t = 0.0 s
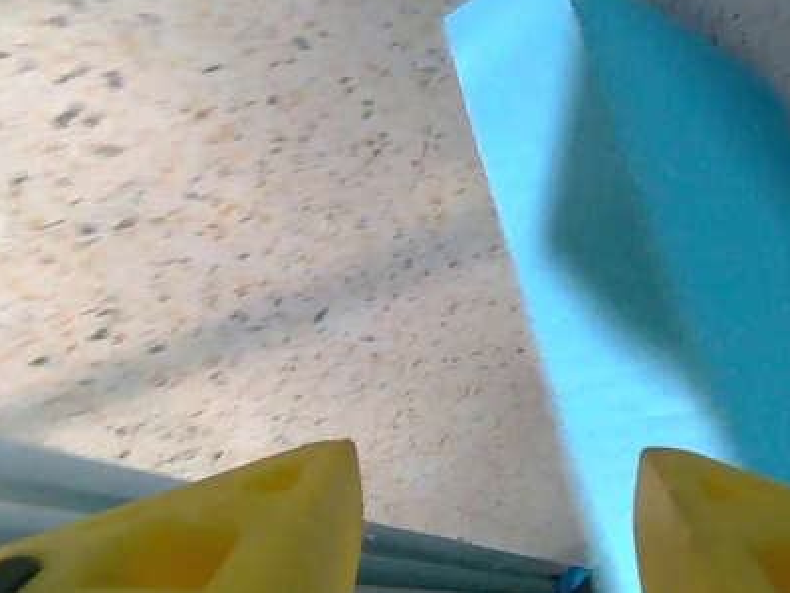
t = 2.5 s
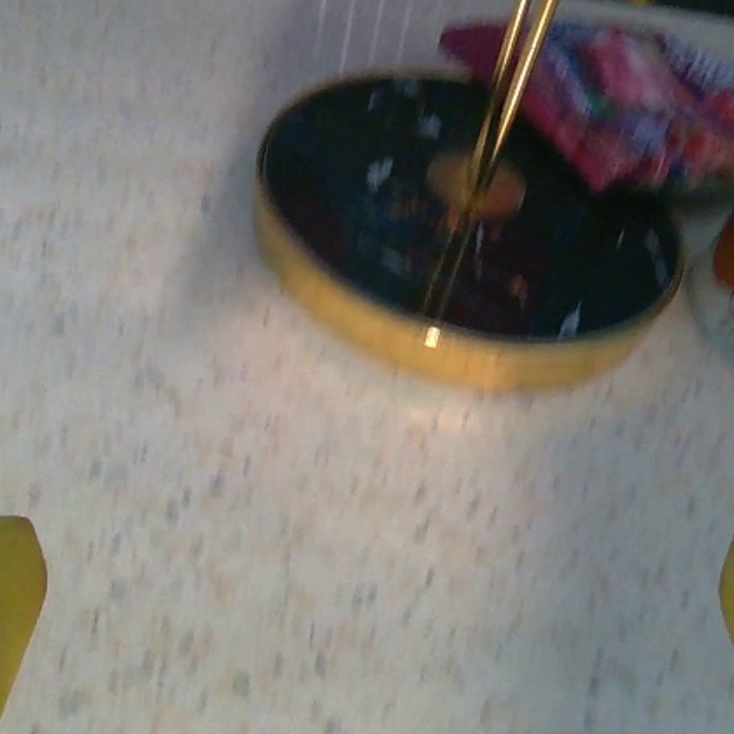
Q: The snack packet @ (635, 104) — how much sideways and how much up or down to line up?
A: right by 0.101 m; up by 0.023 m
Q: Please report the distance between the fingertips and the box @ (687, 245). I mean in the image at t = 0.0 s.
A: 0.076 m
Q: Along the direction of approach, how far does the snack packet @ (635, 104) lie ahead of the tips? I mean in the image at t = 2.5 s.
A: 0.218 m
